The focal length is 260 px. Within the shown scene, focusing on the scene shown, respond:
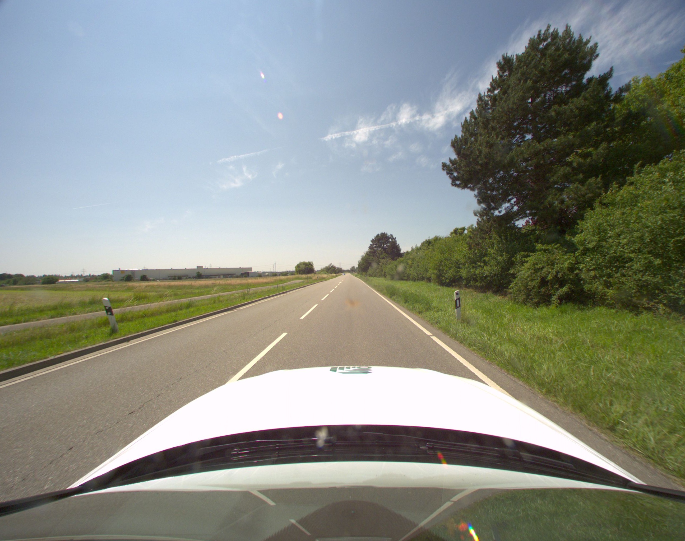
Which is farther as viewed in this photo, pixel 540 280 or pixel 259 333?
pixel 540 280

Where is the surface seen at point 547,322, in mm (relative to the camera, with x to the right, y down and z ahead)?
(4951, 1313, 6345)

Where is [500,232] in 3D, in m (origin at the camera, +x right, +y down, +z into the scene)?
(8.27, -1.96, 13.88)

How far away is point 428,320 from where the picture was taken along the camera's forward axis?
770cm

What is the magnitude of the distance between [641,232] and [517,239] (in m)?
6.61

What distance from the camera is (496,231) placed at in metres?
15.0

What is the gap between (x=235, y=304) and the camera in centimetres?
1308

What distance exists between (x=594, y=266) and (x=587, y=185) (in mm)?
2943

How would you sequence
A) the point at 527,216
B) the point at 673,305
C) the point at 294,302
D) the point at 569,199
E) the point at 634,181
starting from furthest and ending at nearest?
the point at 294,302, the point at 527,216, the point at 569,199, the point at 634,181, the point at 673,305

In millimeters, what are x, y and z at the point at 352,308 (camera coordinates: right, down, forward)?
(205, 1643, 10683)

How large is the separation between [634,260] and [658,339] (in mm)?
2890

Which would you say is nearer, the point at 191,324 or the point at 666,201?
the point at 666,201

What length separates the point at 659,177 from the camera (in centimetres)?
759

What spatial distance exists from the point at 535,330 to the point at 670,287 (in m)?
3.08

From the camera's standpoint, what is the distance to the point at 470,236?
15.5 metres

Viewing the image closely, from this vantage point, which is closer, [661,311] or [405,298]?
[661,311]

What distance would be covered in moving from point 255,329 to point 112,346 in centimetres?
327

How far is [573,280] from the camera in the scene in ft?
26.9

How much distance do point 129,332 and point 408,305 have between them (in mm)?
9087

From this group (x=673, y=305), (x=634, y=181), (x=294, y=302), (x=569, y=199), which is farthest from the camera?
(x=294, y=302)

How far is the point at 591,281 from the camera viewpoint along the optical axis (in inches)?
301

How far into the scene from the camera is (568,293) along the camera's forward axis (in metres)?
8.57

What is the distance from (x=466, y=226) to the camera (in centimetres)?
2832
